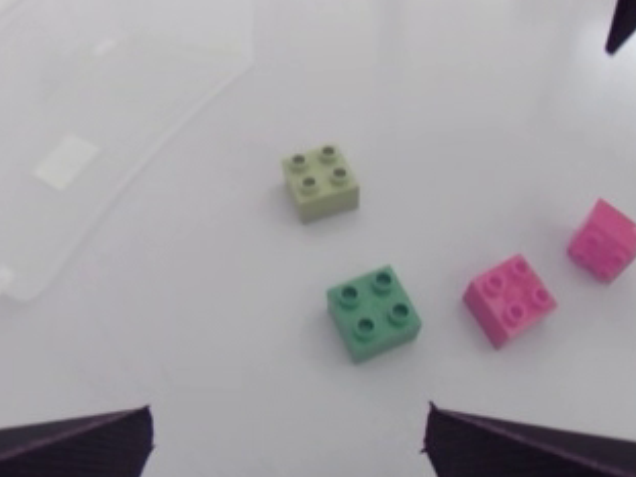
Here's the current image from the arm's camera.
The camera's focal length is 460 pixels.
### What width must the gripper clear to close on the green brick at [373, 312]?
around 0.032 metres

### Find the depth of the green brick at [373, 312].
around 0.193 metres

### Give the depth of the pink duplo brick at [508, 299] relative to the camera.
around 0.190 metres

